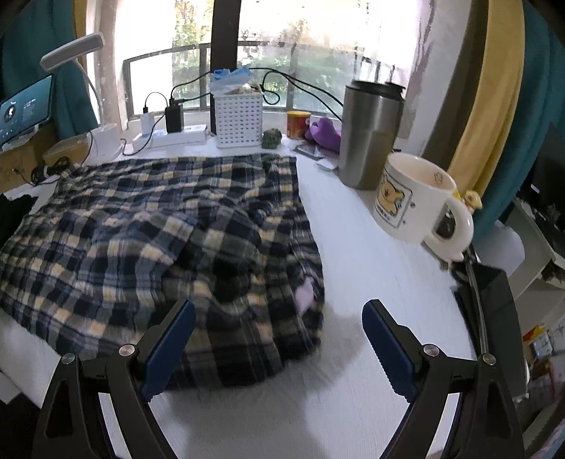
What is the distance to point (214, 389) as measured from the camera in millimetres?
124

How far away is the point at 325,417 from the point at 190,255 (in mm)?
165

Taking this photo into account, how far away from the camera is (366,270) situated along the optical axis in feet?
0.71

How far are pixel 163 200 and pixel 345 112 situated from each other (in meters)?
0.28

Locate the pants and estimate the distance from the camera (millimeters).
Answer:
(151,227), 185 millimeters

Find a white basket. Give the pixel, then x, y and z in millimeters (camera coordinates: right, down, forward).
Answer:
[238, 120], at (-85, -217, 416)

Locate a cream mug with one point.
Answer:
(419, 201)

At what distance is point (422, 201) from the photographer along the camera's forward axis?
0.704 ft

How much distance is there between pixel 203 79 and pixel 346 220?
77.98 inches

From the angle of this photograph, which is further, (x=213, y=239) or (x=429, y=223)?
(x=429, y=223)

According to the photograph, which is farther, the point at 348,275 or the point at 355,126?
the point at 355,126

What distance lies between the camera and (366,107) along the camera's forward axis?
25.8 centimetres

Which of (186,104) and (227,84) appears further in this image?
(186,104)

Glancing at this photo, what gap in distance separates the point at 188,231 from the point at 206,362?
4.64 inches

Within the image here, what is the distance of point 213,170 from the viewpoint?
0.32 meters

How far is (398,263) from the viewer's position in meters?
0.23

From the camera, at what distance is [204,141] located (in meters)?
0.48

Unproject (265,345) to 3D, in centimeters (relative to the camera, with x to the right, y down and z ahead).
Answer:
(-1.0, 7.1, 12.8)

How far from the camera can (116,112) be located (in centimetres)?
142.9

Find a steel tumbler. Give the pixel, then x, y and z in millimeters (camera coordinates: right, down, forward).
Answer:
[371, 134], at (121, -132, 280)

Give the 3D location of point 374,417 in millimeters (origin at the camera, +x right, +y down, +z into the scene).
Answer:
(65, 129, 110)
